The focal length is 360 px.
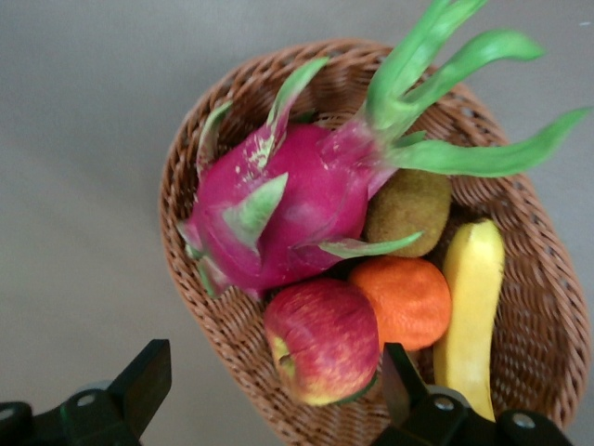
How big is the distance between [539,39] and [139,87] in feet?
0.995

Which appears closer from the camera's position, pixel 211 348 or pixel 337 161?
pixel 337 161

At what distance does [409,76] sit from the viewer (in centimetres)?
17.6

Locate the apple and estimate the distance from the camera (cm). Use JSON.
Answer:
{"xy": [322, 340], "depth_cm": 19.1}

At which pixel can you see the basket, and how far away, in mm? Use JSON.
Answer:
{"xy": [548, 344], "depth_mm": 247}

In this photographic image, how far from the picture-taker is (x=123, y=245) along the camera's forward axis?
0.335 m

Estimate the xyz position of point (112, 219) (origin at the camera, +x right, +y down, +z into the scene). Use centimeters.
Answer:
(-17.3, -0.7, 33.0)

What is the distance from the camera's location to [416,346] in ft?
0.781

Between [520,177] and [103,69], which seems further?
[103,69]

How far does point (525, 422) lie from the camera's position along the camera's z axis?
94 millimetres

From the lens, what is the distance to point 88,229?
336 millimetres

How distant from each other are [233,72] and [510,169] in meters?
0.163

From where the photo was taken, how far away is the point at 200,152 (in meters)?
0.212

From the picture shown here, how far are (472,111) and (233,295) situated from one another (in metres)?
0.214

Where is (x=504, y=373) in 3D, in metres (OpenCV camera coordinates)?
(0.161, 0.115, 0.281)

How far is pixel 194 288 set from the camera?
0.268 m

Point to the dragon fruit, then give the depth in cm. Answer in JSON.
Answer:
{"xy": [279, 214], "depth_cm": 17.7}

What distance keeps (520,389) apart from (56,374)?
447 mm

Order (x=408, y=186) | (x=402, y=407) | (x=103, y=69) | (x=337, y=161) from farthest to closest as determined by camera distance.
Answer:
(x=103, y=69)
(x=408, y=186)
(x=337, y=161)
(x=402, y=407)

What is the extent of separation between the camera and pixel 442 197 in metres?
0.228
